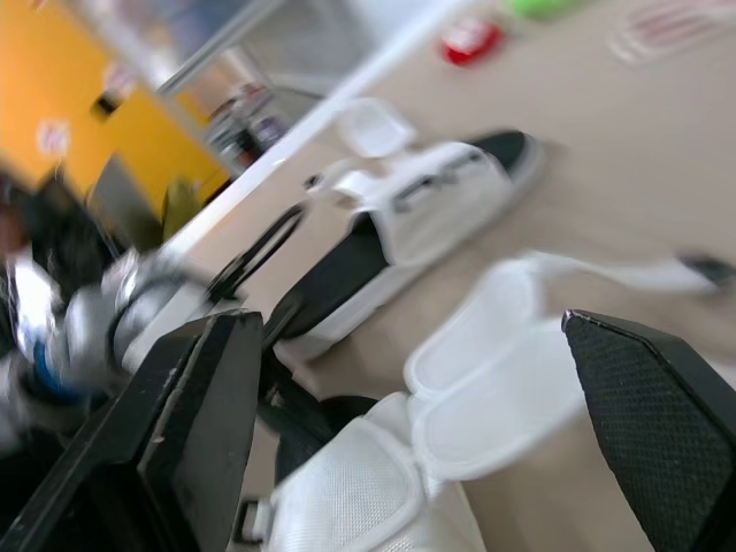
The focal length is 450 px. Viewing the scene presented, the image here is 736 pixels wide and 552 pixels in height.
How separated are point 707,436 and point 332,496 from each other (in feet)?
0.534

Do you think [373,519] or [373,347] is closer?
[373,519]

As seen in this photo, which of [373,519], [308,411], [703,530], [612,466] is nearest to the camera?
[703,530]

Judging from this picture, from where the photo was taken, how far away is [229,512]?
74 mm

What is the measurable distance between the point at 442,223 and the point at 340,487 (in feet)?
0.644

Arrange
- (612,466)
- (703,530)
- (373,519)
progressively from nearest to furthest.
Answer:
(703,530)
(612,466)
(373,519)

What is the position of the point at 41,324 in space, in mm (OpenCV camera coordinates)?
(-233, 32, 320)

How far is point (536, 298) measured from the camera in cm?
19.2

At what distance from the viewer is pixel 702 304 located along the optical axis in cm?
19.9

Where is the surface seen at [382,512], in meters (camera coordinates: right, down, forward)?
(0.006, 0.090, 0.174)

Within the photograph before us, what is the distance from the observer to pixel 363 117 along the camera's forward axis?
423 millimetres

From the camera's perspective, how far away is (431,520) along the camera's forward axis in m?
0.167

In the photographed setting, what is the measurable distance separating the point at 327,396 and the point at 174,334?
23.1 cm

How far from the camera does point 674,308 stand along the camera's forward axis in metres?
0.204

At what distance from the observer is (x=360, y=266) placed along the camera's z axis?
0.342m

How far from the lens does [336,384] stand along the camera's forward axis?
30.5 centimetres

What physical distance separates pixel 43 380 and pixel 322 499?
0.831 ft

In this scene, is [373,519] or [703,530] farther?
[373,519]

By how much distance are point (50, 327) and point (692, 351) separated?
37.0 centimetres

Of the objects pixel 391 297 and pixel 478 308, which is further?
pixel 391 297

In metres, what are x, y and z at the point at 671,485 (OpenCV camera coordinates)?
(0.046, 0.031, 0.067)

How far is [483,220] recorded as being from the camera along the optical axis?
1.078 ft

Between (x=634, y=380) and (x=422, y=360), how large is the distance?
0.490 feet
